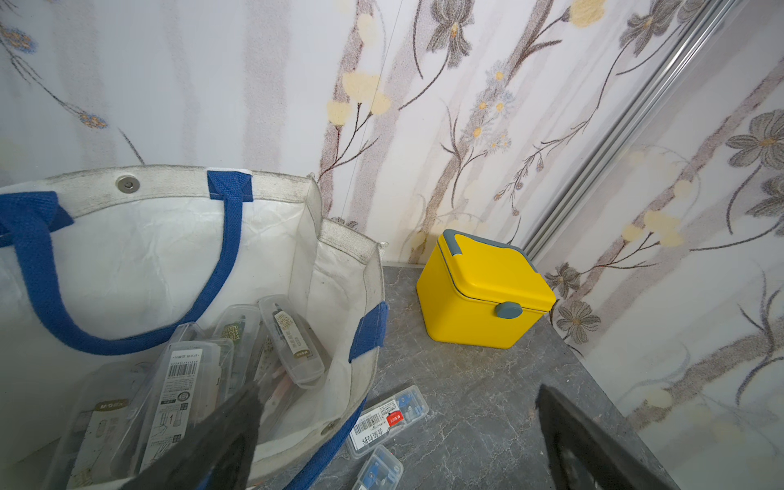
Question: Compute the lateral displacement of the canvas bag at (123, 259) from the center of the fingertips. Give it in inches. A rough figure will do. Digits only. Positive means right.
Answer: -10

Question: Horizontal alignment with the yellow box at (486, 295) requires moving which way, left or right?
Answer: right

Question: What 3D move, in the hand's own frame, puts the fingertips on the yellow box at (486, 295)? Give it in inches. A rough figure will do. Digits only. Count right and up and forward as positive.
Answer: [6, -7, 12]

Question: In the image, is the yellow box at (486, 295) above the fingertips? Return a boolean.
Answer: true

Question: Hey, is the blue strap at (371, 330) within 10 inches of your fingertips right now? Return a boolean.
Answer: true

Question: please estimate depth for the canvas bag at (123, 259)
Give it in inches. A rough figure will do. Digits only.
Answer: 10

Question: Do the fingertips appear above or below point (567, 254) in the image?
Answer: below

